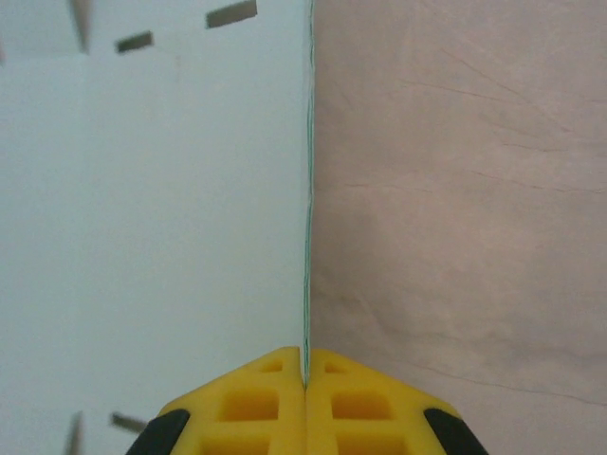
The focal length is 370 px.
Question: what is distance of the spot at x=318, y=157 to the camera
Answer: about 14.6 centimeters

Question: Give me the depth of the spot at x=502, y=430.
Answer: about 13.6 centimeters

Question: Where along the depth axis is the spot at x=53, y=129, counting from the camera?
Answer: about 16.2 centimeters

